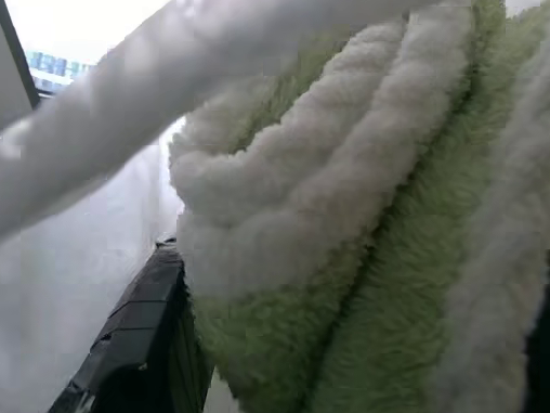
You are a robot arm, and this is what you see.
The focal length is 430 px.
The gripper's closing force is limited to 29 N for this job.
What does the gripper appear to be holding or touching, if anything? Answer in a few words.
Possibly some soft, fluffy fabric
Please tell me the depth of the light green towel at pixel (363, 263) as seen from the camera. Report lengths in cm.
Estimated at 6.2 cm.
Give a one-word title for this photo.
Fluffy
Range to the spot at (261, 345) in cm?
It's 6.0 cm away.
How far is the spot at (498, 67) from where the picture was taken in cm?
Depth: 6.3 cm.
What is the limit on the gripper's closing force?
The closing force is limited to 29 N.
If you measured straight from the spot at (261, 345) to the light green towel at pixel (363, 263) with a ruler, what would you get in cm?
~1.8 cm
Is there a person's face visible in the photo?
No, there is no face in view.
